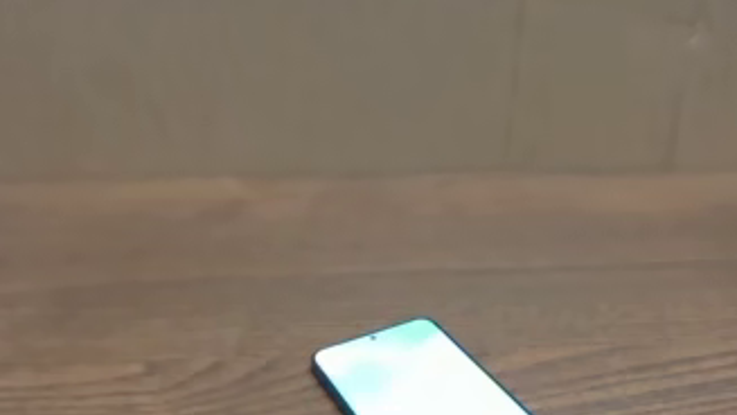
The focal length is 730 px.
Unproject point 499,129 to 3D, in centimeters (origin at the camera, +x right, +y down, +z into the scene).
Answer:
(10.7, -6.2, 59.8)

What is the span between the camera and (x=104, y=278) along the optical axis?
47.2 centimetres

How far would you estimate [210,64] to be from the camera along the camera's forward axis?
0.563 m

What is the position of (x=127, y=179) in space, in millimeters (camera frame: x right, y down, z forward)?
(-189, -21, 595)

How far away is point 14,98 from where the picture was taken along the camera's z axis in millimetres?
562

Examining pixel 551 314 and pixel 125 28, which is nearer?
pixel 551 314

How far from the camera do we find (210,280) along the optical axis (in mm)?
468

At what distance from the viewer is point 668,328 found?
414 mm

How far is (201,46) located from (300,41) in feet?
0.237

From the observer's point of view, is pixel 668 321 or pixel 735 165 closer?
pixel 668 321

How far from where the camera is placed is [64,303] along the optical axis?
0.448m

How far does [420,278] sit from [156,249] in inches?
7.15

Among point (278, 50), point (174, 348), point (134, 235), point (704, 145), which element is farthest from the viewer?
point (704, 145)

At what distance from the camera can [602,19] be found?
0.568 metres

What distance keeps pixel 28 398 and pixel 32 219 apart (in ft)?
0.705

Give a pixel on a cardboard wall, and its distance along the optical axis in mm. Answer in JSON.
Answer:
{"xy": [368, 5], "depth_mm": 553}

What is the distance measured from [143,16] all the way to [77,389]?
284mm

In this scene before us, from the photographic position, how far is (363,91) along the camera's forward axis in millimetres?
579
